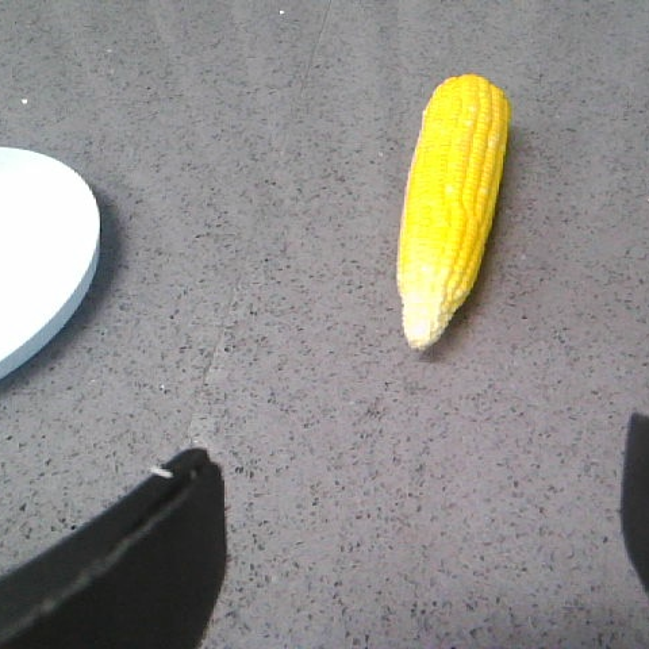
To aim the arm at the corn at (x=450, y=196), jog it 1.3 cm to the right and 0.6 cm up.
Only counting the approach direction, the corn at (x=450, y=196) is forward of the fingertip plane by 23.7 cm.
